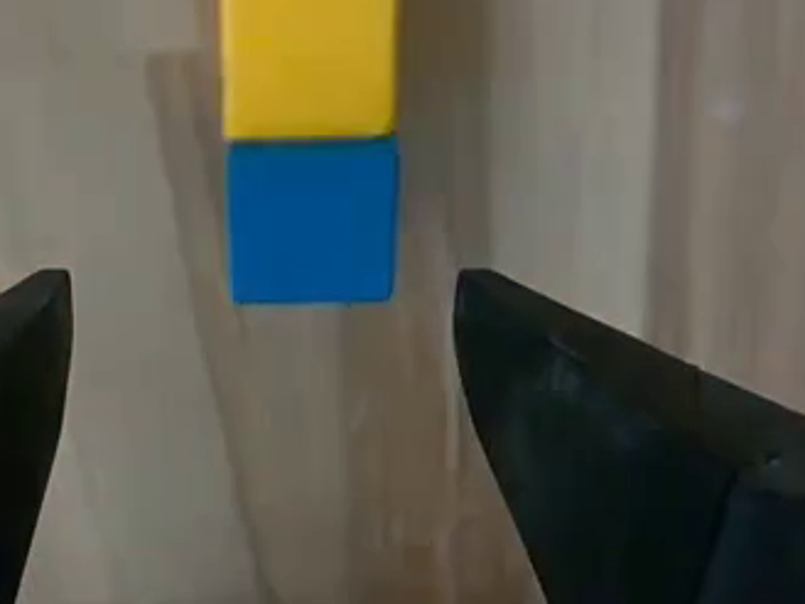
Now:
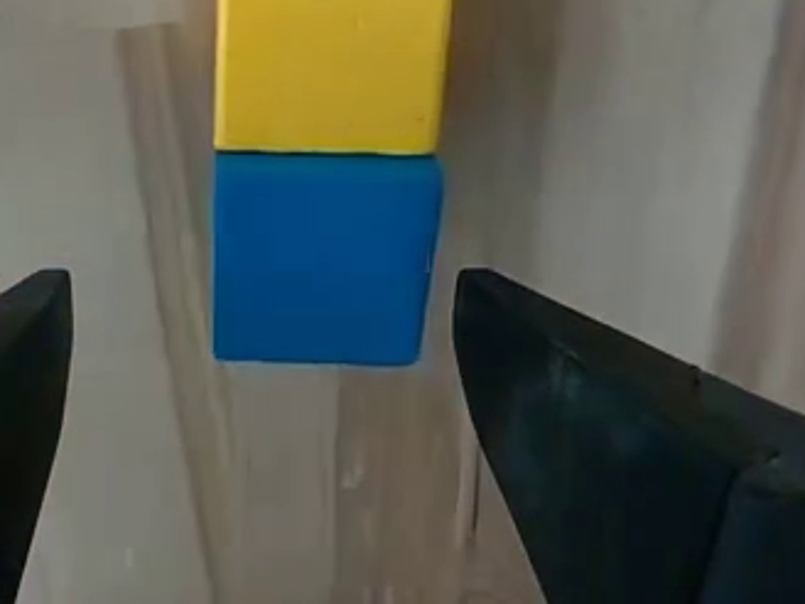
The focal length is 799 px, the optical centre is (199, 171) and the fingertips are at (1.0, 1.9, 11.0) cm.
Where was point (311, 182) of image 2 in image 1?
[300, 162]
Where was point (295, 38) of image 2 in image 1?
[282, 55]
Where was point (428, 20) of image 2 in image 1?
[380, 40]
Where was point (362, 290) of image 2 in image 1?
[344, 241]
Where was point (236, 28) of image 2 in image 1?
[238, 53]
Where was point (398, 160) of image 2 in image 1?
[365, 143]
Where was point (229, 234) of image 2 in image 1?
[240, 206]
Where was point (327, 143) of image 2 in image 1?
[309, 130]
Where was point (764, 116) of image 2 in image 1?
[660, 98]
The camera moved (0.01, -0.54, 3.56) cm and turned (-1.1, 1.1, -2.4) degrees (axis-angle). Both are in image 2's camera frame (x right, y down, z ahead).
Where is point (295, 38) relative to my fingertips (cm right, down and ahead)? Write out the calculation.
In image 1: (282, 55)
Lens distortion: small
Without the rotation = (282, 55) rotated by (1.1, -1.1, 2.4) degrees = (272, 43)
Shift in x = 272 - 295 = -23 px
Pixels from centre = 272 - 199 = 73 px
Depth = (focal length · move right - pixels from centre · move ahead) / shift = (799 · 0.01 - 73 · 3.56) / (-23) = (7.99 - 259.88) / (-23) = -251.89 / (-23) = 11.0 cm
Right of the camera = (x - centre x) · depth / focal length = (295 - 199) · 11.0 / 799 = 1.3 cm
Down from the camera = (y - centre y) · depth / focal length = (38 - 171) · 11.0 / 799 = -1.8 cm
From the fingertips = (right, down, depth) - fingertips = (1.3, -1.8, 11.0) - (1.0, 1.9, 11.0) = (0.3, -3.7, 0.0) cm
Between the fingers? no
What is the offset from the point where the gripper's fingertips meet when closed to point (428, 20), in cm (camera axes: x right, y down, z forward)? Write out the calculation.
In image 1: (380, 40)
Lens distortion: small
Without the rotation = (380, 40) rotated by (1.1, -1.1, 2.4) degrees = (370, 32)
Shift in x = 370 - 428 = -58 px
Pixels from centre = 370 - 199 = 171 px
Depth = (focal length · move right - pixels from centre · move ahead) / shift = (799 · 0.01 - 171 · 3.56) / (-58) = (7.99 - 608.76) / (-58) = -600.77 / (-58) = 10.4 cm
Right of the camera = (x - centre x) · depth / focal length = (428 - 199) · 10.4 / 799 = 3.0 cm
Down from the camera = (y - centre y) · depth / focal length = (20 - 171) · 10.4 / 799 = -2.0 cm
From the fingertips = (right, down, depth) - fingertips = (3.0, -2.0, 10.4) - (1.0, 1.9, 11.0) = (2.0, -3.9, -0.6) cm
Between the fingers? no
